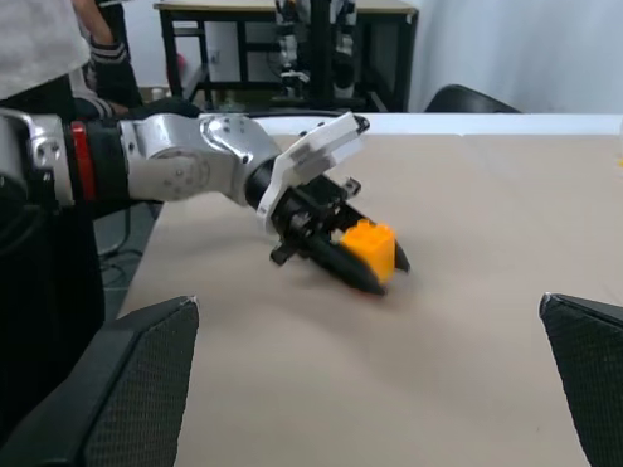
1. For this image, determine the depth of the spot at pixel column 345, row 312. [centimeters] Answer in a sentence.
Measured from the camera, the spot at pixel column 345, row 312 is 36.0 cm away.
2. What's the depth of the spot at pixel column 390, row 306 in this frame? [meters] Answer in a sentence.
Looking through the camera, the spot at pixel column 390, row 306 is about 0.368 m away.
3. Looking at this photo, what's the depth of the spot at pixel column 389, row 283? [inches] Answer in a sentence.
The distance between the lens and the spot at pixel column 389, row 283 is 15.4 in.
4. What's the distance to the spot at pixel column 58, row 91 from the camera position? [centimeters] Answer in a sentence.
The camera sees the spot at pixel column 58, row 91 at a depth of 58.7 cm.
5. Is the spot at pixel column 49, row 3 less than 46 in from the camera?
Yep.
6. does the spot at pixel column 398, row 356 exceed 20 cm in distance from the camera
Yep.
